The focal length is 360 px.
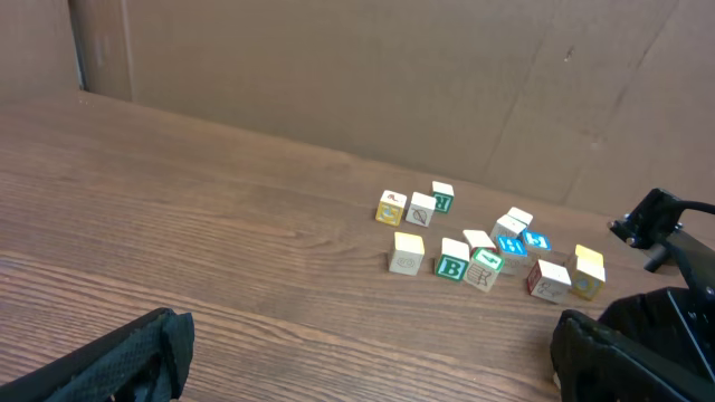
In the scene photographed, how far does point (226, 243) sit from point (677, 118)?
658 mm

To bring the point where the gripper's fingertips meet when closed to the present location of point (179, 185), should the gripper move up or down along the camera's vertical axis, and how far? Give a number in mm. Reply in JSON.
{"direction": "up", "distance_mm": 54}

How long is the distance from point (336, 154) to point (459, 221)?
0.233m

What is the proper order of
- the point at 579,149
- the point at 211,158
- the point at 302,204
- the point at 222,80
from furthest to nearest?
1. the point at 222,80
2. the point at 579,149
3. the point at 211,158
4. the point at 302,204

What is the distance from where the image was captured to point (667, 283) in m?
0.475

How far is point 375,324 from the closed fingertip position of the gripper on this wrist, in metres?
0.233

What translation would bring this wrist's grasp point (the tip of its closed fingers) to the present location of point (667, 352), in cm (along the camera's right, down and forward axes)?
(17.9, 5.3, 11.2)

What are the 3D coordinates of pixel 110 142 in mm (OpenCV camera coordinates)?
(-341, -82, 492)

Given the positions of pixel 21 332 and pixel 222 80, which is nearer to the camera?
pixel 21 332

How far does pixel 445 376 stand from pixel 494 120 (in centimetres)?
42.7

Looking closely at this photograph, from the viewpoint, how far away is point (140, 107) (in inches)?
24.17

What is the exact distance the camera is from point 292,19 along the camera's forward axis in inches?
22.18

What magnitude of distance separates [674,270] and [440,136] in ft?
1.312

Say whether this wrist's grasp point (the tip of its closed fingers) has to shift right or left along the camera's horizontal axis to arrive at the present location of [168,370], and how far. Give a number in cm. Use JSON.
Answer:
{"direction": "left", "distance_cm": 4.1}

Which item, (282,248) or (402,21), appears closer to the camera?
(282,248)

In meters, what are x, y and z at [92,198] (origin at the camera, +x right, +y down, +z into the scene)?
(-0.286, -0.004, 0.384)

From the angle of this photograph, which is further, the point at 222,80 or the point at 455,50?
the point at 222,80

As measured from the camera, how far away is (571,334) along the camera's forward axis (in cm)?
7.8

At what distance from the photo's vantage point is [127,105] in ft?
2.008

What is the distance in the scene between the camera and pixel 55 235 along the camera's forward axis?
1.076 ft

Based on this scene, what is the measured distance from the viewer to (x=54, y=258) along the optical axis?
0.305 metres

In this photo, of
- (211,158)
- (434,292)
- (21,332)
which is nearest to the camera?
(21,332)

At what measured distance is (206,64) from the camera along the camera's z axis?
2.051 feet

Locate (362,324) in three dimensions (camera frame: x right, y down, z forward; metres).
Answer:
(0.003, 0.105, 0.313)

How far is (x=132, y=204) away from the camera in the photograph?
0.389m

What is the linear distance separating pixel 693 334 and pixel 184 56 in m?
0.726

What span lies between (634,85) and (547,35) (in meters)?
0.150
